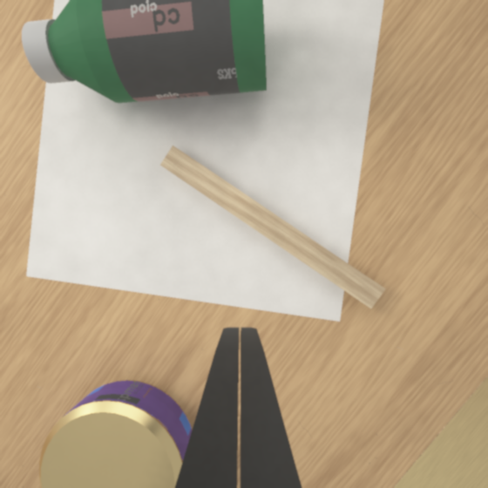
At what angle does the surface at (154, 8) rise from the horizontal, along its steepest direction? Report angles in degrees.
About 5 deg

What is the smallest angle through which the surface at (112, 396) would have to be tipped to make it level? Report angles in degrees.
About 90 deg

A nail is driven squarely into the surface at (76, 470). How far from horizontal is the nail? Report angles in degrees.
About 90 deg

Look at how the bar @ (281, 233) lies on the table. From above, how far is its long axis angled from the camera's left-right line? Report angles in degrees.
About 34 deg

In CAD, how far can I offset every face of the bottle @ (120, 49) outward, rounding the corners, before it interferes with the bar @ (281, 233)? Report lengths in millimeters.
About 26 mm

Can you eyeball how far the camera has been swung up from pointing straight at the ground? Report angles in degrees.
About 5 deg

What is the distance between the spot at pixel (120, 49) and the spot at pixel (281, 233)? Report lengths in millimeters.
About 125 mm

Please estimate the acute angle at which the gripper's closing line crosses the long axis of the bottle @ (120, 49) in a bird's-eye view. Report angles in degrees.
About 3 deg

